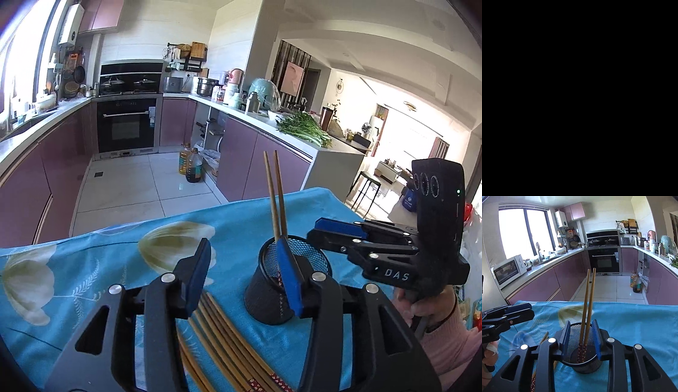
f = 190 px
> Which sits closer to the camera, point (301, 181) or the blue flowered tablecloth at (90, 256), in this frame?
The blue flowered tablecloth at (90, 256)
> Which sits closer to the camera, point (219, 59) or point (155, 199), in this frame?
Point (155, 199)
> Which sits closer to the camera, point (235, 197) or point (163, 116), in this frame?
Point (235, 197)
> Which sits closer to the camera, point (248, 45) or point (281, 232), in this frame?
Point (281, 232)
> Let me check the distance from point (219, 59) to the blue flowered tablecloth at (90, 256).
Roughly 255 cm
